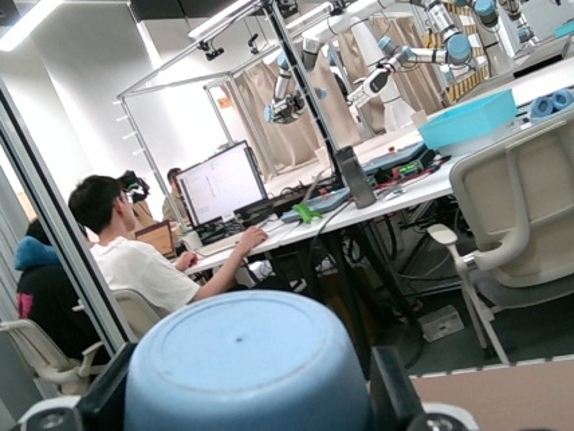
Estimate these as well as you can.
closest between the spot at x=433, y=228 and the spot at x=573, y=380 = the spot at x=573, y=380
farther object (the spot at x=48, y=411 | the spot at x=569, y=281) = the spot at x=569, y=281
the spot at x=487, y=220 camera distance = 5 ft
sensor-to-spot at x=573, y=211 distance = 4 ft
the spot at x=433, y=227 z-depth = 5 ft
